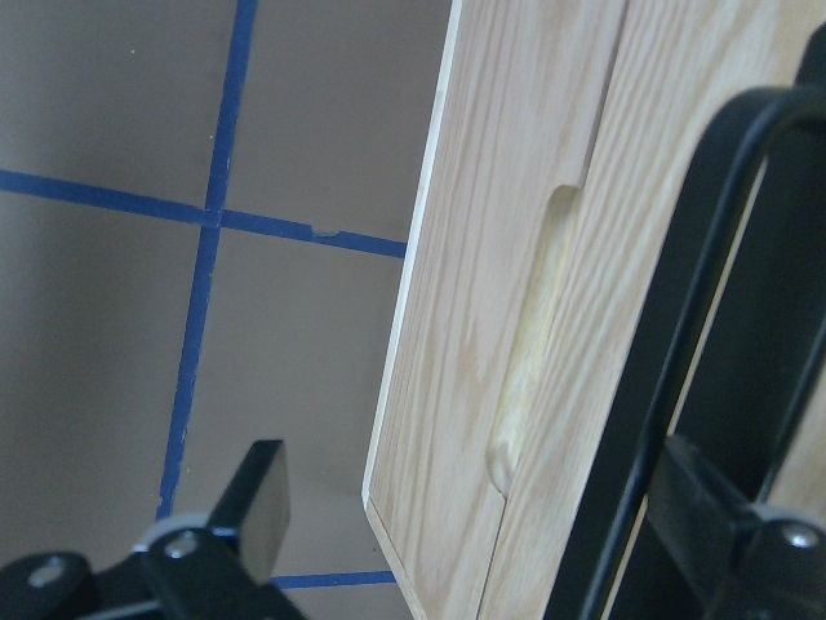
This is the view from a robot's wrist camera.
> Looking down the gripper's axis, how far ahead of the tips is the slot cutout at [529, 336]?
8.2 cm
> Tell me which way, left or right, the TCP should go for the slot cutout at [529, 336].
Right
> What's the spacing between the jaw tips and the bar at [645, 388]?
5.2 cm
